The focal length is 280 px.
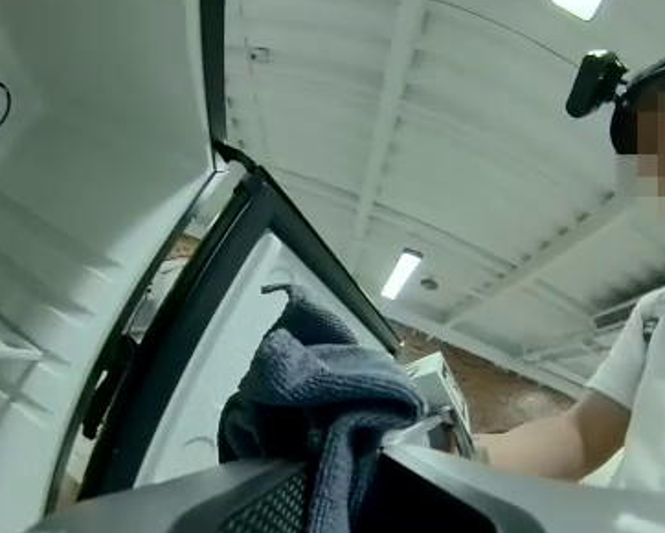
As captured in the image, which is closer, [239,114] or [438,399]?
[438,399]

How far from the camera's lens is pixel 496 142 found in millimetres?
1699

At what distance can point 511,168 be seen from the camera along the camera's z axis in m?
1.796

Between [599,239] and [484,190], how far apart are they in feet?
3.456

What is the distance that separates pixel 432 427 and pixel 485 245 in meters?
2.831

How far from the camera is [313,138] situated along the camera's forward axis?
7.936 feet

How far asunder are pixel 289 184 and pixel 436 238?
5.639ft

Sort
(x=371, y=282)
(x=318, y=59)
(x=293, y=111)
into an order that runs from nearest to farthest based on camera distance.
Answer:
1. (x=318, y=59)
2. (x=293, y=111)
3. (x=371, y=282)

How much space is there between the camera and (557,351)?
9.564ft

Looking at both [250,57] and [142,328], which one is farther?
[250,57]

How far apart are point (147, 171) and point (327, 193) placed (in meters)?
2.886

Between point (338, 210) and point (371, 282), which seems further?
point (371, 282)

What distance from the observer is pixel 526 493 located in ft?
0.154

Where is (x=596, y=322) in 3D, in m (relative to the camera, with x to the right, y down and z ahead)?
(2.915, 0.521, 2.297)

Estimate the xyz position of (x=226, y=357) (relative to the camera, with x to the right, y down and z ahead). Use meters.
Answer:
(-0.097, 0.081, 0.234)

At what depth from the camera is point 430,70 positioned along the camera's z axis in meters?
1.522

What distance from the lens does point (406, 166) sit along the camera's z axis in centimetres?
225.9

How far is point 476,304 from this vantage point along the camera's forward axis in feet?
10.553

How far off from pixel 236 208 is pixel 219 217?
0.016 meters

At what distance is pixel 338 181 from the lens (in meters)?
2.758

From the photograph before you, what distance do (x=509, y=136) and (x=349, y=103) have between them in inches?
45.29

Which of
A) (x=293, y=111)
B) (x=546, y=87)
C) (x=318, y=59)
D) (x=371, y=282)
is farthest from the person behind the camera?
(x=371, y=282)

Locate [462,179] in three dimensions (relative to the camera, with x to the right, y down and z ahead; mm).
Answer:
(1034, -729, 2106)
